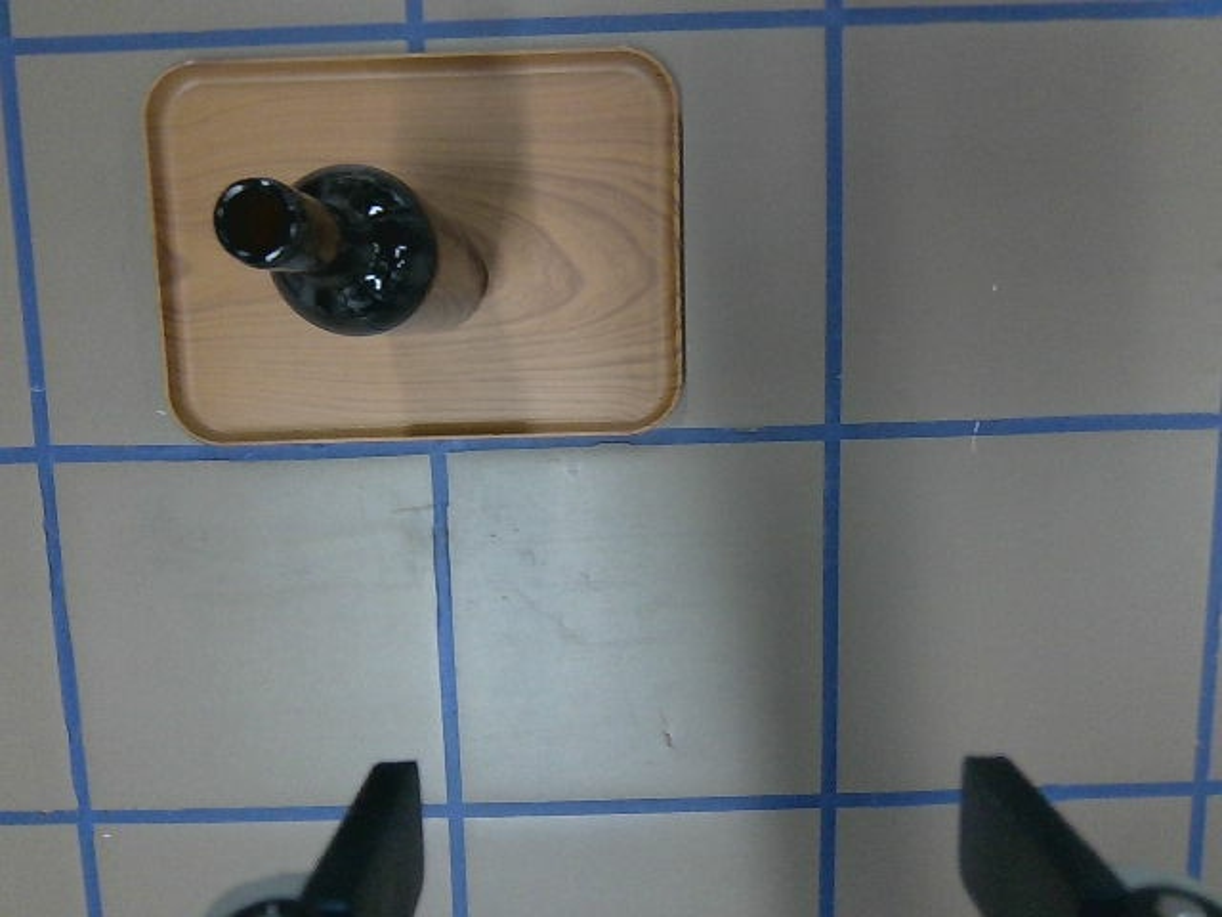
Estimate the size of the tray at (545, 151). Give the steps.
Real size ≈ 31.0 cm
Edges: (157, 253), (680, 239)
Size in pixels = √((680 − 157)² + (253 − 239)²) = 523 px
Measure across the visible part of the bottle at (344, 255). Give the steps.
Real size ≈ 6.8 cm
Edges: (296, 311), (405, 186)
Size in pixels = √((405 − 296)² + (311 − 186)²) = 166 px
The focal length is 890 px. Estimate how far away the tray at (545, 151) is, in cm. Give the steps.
Distance = focal length × real size ÷ size in pixels = 890 × 31.0 ÷ 523 = 52.8 cm
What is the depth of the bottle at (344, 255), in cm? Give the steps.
Distance = focal length × real size ÷ size in pixels = 890 × 6.8 ÷ 166 = 36.5 cm
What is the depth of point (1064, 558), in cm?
55.0
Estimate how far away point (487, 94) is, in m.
0.51
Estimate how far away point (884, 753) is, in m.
0.57
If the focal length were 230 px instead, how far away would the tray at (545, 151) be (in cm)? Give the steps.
Distance = focal length × real size ÷ size in pixels = 230 × 31.0 ÷ 523 = 13.6 cm
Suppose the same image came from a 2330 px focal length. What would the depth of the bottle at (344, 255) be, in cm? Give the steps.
Distance = focal length × real size ÷ size in pixels = 2330 × 6.8 ÷ 166 = 95.4 cm
